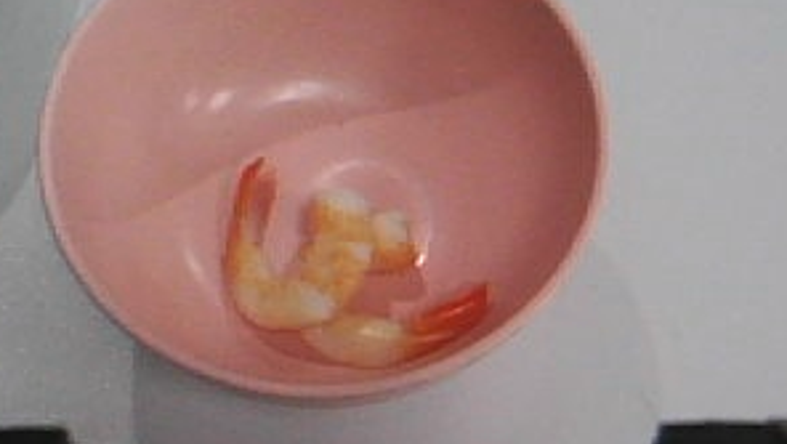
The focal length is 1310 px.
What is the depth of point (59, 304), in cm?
35.3
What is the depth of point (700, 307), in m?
0.348
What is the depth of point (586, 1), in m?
0.394
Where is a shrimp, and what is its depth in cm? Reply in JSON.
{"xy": [352, 338], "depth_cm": 32.5}
